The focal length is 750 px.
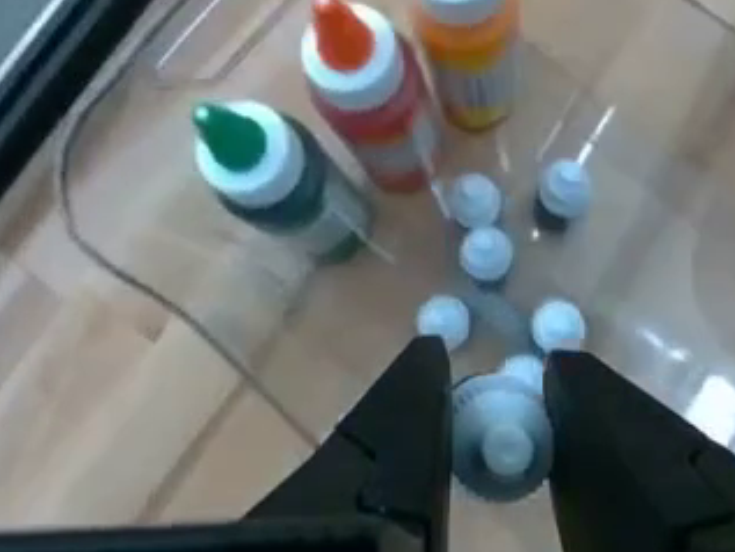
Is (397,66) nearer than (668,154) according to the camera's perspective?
Yes

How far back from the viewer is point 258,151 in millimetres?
206

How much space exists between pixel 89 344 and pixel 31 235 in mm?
55

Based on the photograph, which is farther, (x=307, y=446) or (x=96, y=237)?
(x=96, y=237)

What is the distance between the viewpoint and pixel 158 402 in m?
0.311

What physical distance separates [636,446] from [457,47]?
17.9 centimetres

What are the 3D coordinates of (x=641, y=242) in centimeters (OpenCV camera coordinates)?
(10.6, -1.3, 28.0)

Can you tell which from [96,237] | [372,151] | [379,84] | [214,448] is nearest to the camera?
[379,84]

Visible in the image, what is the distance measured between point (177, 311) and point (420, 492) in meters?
0.263

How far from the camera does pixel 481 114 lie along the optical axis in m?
0.280

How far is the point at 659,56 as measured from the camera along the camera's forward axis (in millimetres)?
288

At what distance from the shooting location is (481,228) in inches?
9.91

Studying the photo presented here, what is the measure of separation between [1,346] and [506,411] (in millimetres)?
289

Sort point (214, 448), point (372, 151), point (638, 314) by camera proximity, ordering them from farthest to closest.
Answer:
point (214, 448), point (638, 314), point (372, 151)

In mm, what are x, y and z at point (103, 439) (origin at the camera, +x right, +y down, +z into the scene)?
(-104, 65, 313)

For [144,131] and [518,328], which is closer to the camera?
[518,328]

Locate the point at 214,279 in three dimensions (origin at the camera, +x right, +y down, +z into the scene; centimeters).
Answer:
(-6.1, 0.1, 31.3)

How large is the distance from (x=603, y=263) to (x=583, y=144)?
0.158 feet

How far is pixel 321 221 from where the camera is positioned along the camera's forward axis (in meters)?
0.246

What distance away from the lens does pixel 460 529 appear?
280 mm

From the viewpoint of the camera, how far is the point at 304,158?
0.722 feet

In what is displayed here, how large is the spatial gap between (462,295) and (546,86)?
0.300 ft

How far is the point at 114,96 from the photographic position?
33.4 cm
